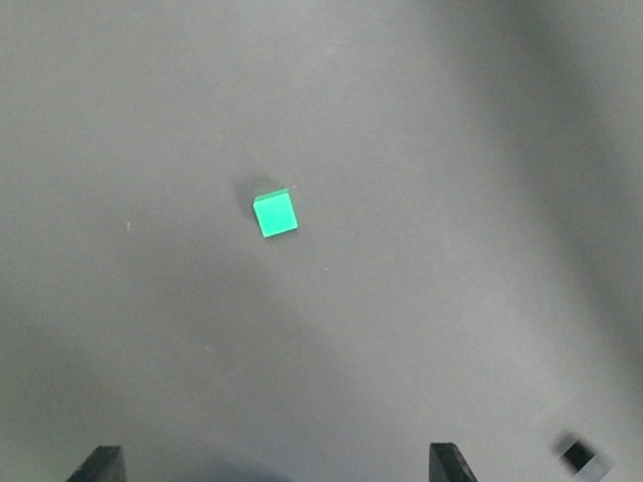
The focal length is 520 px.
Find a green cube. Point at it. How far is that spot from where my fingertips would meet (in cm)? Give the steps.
Where the fingertips would meet: at (278, 479), depth ≈ 16.4 cm
Green cube: at (275, 215), depth ≈ 54.1 cm
Ahead = object depth − fingertip depth = 54.1 − 16.4 = 37.7 cm
Right of the fingertips ≈ -2.7 cm
Down from the fingertips ≈ -13.2 cm
Total distance = √(ahead² + right² + down²) = √(37.7² + (-2.7)² + (-13.2)²) = 40.0 cm
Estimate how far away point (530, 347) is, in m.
0.62
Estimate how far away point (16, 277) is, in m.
0.55
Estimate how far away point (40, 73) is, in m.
0.49
